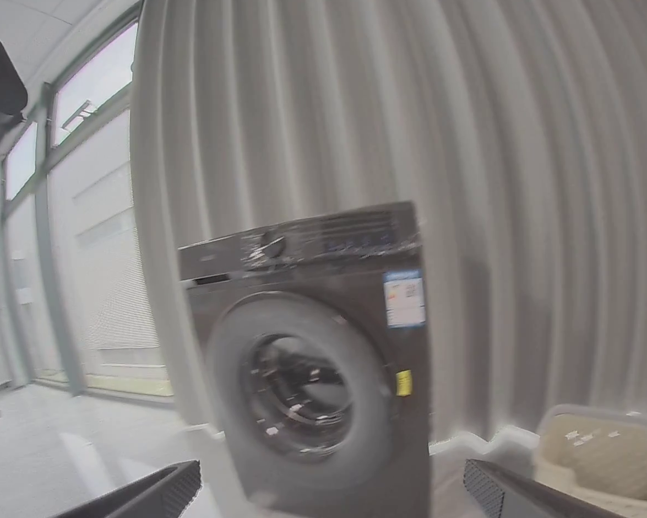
the spot at (163, 242) distance from viewpoint: 127.5 cm
the spot at (120, 306) distance from viewpoint: 173.3 cm
the spot at (311, 417) distance from viewpoint: 65.0 cm
the spot at (329, 487) distance from viewpoint: 59.1 cm
the spot at (251, 135) distance from viewpoint: 110.6 cm
the spot at (278, 476) distance from viewpoint: 64.3 cm
